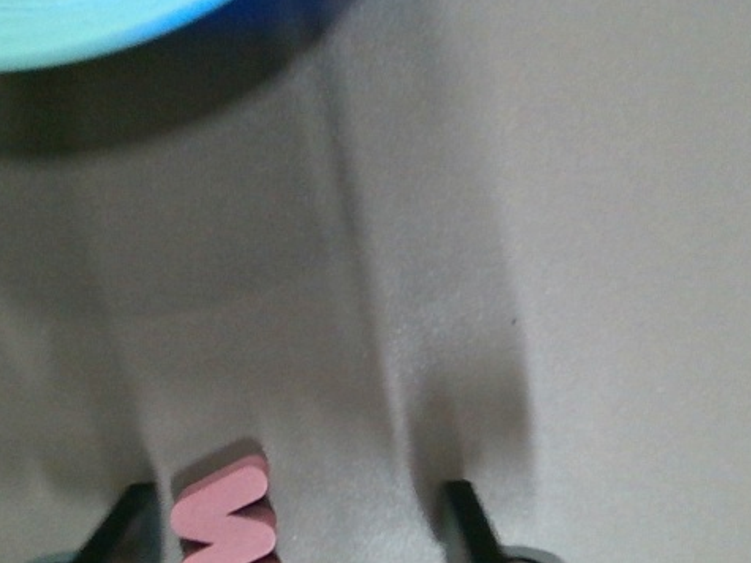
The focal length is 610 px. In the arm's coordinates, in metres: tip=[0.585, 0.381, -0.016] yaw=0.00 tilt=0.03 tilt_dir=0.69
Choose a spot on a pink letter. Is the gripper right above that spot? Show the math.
Pink letter: pixel (230, 536)
Spot straight below the gripper: (301, 500)
Offset right in the picture ≈ -0.016 m
Offset up in the picture ≈ 0.000 m
Picture right, in the arm's axes = (cos(yaw), sin(yaw)) = (cos(0.00), sin(0.00)) = (1.000, 0.000)
Picture up, in the arm's axes = (-sin(yaw), cos(yaw)) = (0.000, 1.000)
Move = offset right · picture right + offset up · picture up = -0.016 · (1.000, 0.000) + 0.000 · (0.000, 1.000) = (-0.016, 0.000) m
Goal = tip + move = (0.585, 0.381) + (-0.016, 0.000) = (0.569, 0.381) m
Distance to move = √((-0.016)² + 0.000²) = 0.016 m
Lined up (within 0.02 m)? 0.016 < 0.02, so yes
